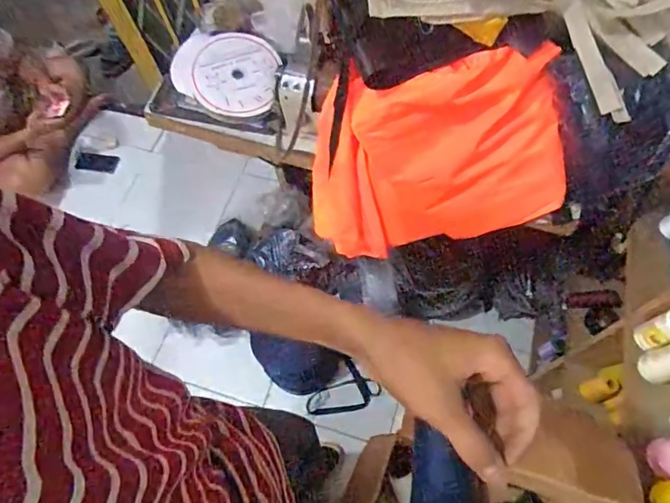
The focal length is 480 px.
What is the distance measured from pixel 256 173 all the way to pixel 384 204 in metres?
0.906

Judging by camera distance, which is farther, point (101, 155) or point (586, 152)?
point (101, 155)

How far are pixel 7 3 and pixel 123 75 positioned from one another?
423mm

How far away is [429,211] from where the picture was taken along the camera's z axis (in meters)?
1.000

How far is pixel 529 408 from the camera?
0.321 metres

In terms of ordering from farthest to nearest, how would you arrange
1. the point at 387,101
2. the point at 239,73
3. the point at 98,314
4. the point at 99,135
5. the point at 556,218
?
the point at 99,135 → the point at 239,73 → the point at 556,218 → the point at 387,101 → the point at 98,314

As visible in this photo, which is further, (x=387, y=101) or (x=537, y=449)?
(x=387, y=101)

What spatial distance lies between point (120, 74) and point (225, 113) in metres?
1.146

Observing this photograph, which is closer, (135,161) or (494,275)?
(494,275)

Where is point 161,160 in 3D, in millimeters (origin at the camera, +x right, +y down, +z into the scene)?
(-667, -353, 1860)

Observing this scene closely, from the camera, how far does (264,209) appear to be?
154.7 cm

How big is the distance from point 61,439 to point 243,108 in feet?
2.782

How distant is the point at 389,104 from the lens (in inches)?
32.36

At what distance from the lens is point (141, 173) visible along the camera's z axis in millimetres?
1865

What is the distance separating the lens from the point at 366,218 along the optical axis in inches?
43.24

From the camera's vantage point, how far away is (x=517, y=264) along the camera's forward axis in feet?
4.313

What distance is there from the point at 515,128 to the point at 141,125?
1.441m

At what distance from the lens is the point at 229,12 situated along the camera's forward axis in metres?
1.113

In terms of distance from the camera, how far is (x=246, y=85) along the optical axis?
3.302 feet

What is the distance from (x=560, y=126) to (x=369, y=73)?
35.5 cm

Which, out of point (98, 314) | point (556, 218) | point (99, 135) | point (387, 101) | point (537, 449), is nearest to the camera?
point (98, 314)

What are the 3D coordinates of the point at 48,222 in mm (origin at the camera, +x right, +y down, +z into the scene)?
(-183, -19, 311)

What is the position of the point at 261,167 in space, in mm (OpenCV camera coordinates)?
(-274, -315, 1797)
